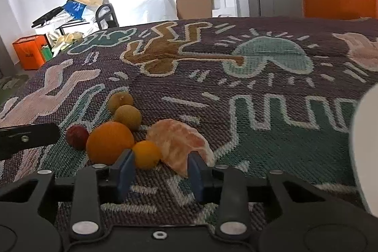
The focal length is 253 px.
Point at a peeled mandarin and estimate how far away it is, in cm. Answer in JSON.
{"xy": [180, 142], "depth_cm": 20.6}
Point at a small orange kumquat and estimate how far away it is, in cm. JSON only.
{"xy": [146, 154], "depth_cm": 20.4}
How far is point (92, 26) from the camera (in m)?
1.782
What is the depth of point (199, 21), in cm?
44.4
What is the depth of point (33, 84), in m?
0.399
